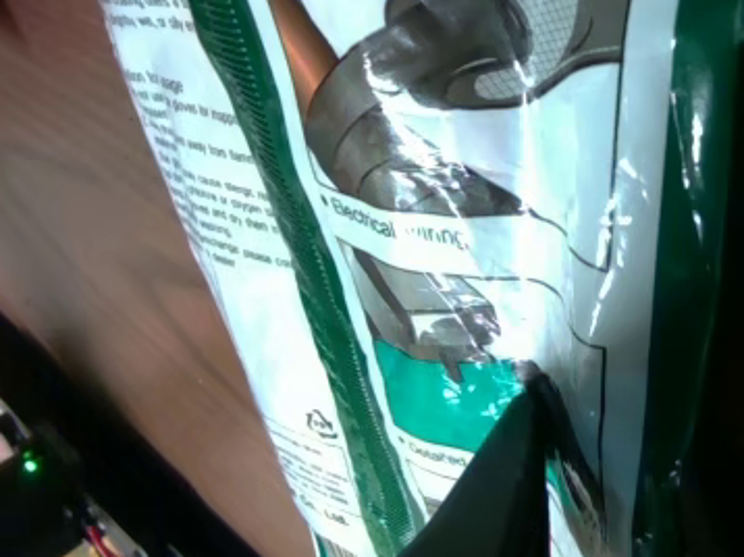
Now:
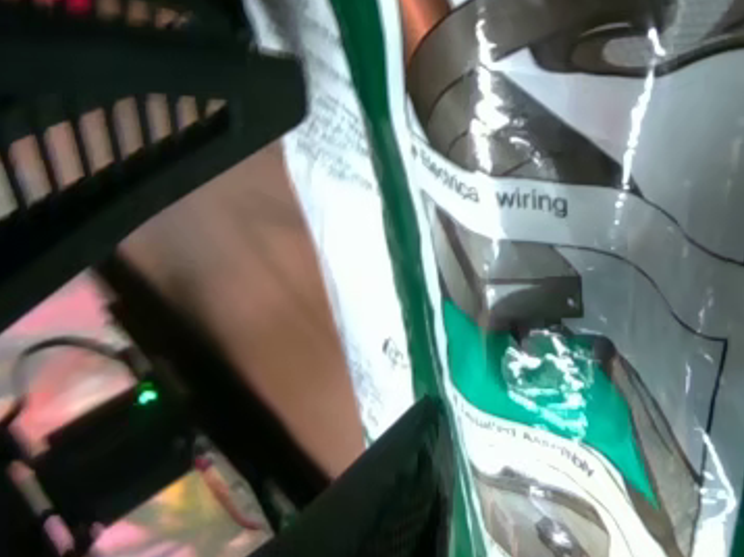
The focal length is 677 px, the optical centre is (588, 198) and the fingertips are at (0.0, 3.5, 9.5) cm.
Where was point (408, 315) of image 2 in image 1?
[335, 371]
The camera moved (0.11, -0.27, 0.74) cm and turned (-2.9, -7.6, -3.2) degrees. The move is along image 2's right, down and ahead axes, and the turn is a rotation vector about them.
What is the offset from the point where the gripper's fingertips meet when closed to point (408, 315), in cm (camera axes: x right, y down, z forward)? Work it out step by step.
Match in image 1: (335, 371)
Lens distortion: small
With the camera's turn undone = (335, 371) rotated by (2.9, 7.6, 3.2) degrees = (427, 318)
Shift in x = 427 - 408 = 19 px
Pixels from centre = 427 - 588 = -161 px
Depth = (focal length · move right - pixels from centre · move ahead) / shift = (677 · 0.11 - (-161) · 0.74) / 19 = (74.47 - (-119.14)) / 19 = 193.61 / 19 = 10.2 cm
Right of the camera = (x - centre x) · depth / focal length = (408 - 588) · 10.2 / 677 = -2.7 cm
Down from the camera = (y - centre y) · depth / focal length = (315 - 198) · 10.2 / 677 = 1.8 cm
Offset = (right, down, depth) - fingertips = (-2.7, 1.8, 10.2) - (0.0, 3.5, 9.5) = (-2.7, -1.7, 0.7) cm
Between the fingers? maybe
